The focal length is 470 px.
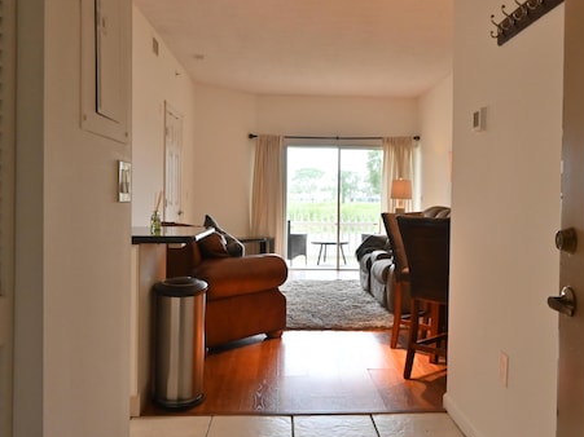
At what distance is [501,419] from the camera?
75.6 inches

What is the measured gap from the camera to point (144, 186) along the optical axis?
4.54 meters

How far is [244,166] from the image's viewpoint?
24.5 ft

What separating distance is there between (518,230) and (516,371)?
0.54 metres

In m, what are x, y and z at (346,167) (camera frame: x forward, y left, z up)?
(7.72, -0.90, 0.84)

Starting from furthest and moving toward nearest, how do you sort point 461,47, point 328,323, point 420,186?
point 420,186 → point 328,323 → point 461,47

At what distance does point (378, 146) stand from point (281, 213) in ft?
6.30

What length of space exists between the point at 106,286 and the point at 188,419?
139 centimetres

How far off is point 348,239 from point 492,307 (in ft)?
18.9

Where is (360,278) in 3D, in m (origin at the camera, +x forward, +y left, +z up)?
(6.07, -0.89, -0.77)

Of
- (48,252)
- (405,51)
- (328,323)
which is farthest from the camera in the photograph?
(405,51)

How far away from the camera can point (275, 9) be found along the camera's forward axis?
4.13 metres

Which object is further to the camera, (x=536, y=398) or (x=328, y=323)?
(x=328, y=323)

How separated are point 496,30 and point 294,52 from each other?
3.65m

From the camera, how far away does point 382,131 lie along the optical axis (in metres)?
7.61

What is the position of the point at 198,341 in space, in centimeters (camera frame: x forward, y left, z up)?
(265, 51, -68)

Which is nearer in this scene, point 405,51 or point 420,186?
point 405,51

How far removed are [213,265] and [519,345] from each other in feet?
7.21

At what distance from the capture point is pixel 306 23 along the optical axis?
14.7 feet

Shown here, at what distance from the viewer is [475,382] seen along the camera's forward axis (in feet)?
7.22

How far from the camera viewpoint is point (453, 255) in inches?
99.7

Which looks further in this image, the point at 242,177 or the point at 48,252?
the point at 242,177

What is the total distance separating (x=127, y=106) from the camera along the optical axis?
1.54m
